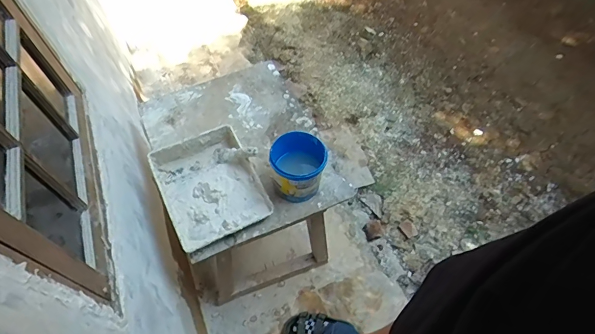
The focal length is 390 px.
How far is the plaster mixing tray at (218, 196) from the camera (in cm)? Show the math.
Edge pixels: (196, 136), (233, 233)
Actual size ≈ 32.5 cm
Size in pixels = √((233 - 196)² + (233 - 136)²) = 104 px
Distance from the camera = focal length × actual size / size in pixels = 390 × 32.5 / 104 = 121.9 cm
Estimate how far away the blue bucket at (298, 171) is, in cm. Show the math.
Edge pixels: (298, 130), (298, 202)
Actual size ≈ 21.9 cm
Size in pixels = 202 - 130 = 72 px
Distance from the camera = focal length × actual size / size in pixels = 390 × 21.9 / 72 = 118.6 cm
